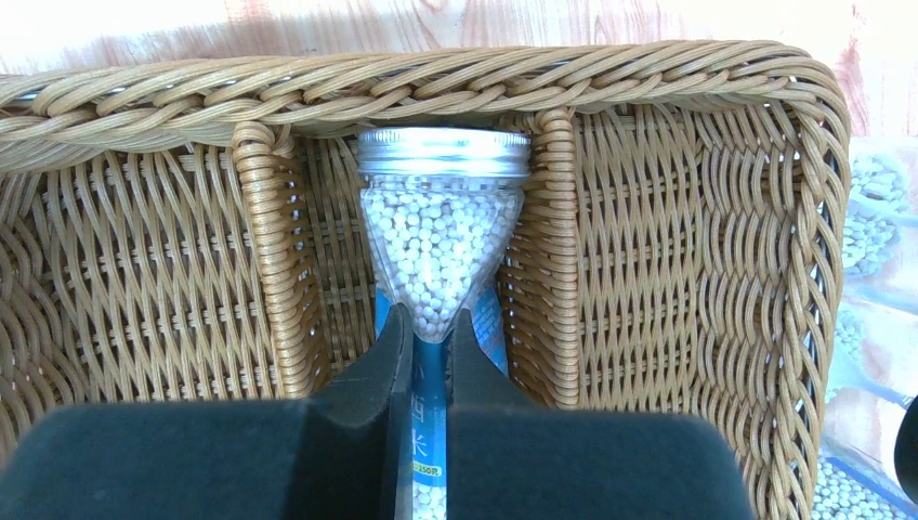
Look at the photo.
Give me the width of the lid at (x=419, y=151), please.
Answer: 12 millimeters
How much is the distance from the wicker basket at (x=186, y=276) to the lid at (x=419, y=151)?
Answer: 114 millimeters
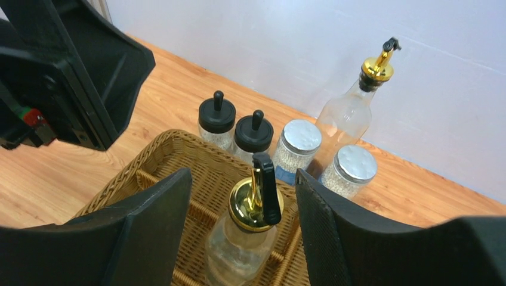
Give me the width of the grey lid at (x=355, y=165), please.
Answer: 56 millimeters
How much is the distance from the grey lid at (x=355, y=165) to the wicker basket at (x=178, y=150)?
Answer: 300 millimeters
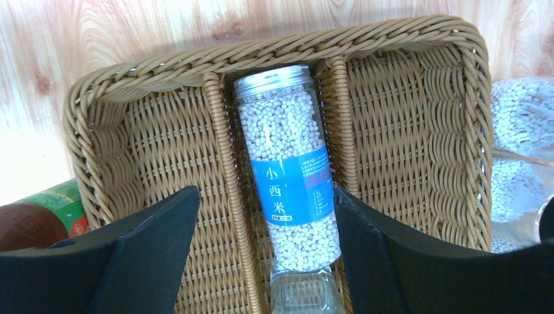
Give me the width of the jar at (x=279, y=117), please.
Answer: 56 millimeters
How much is the distance from the jar at (x=279, y=117) to the lid at (x=291, y=75)?
Answer: 29 millimeters
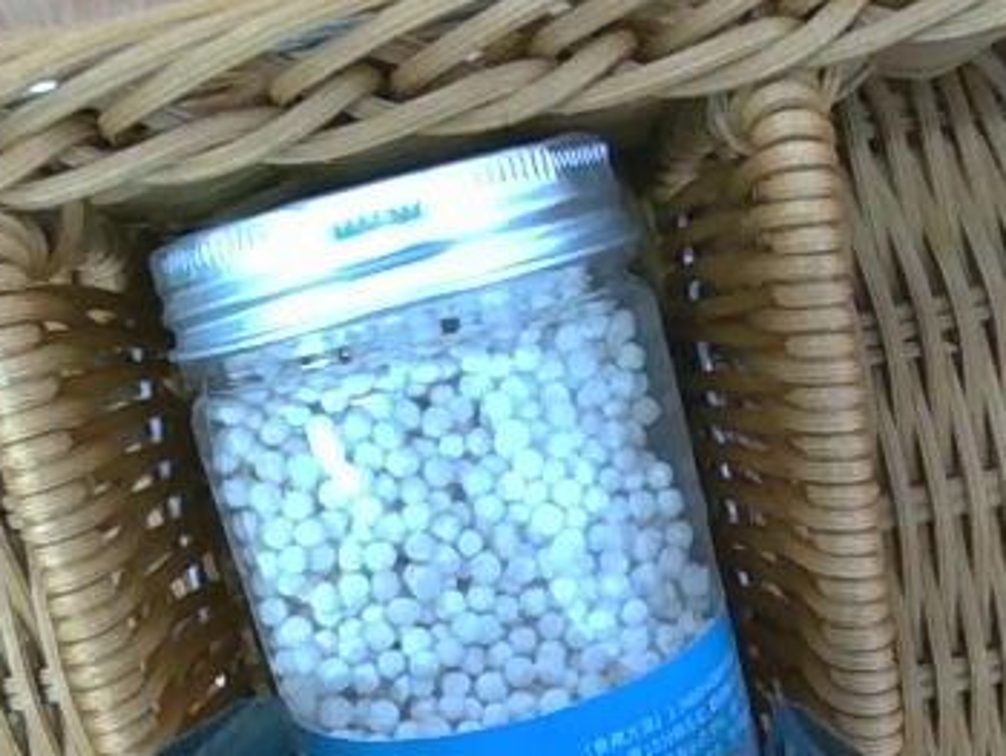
How much is the distance from the lid at (x=464, y=225) to the jar at (x=412, y=326)?
Answer: 12 millimeters
